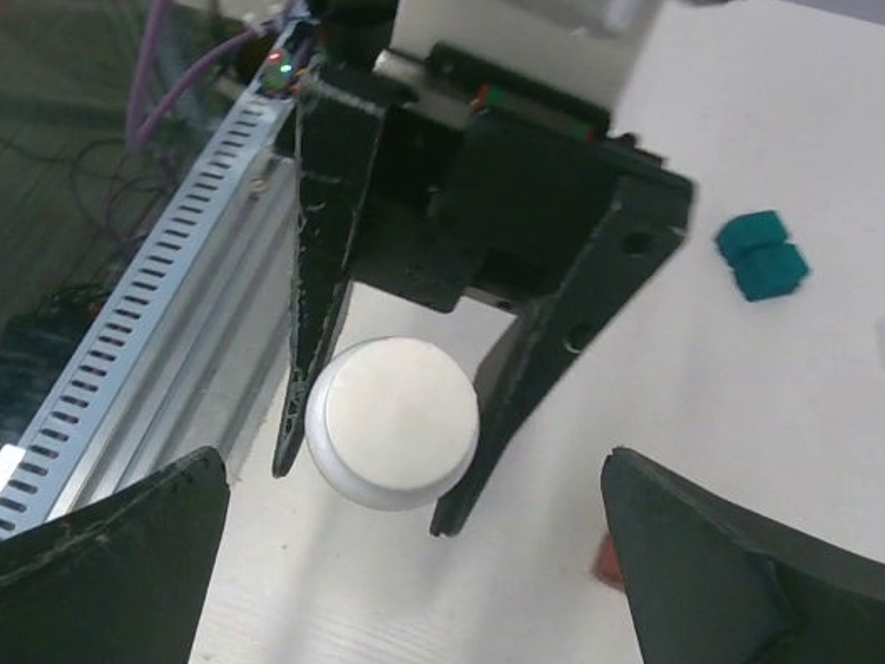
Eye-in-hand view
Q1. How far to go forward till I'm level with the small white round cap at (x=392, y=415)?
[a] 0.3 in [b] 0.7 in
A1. b

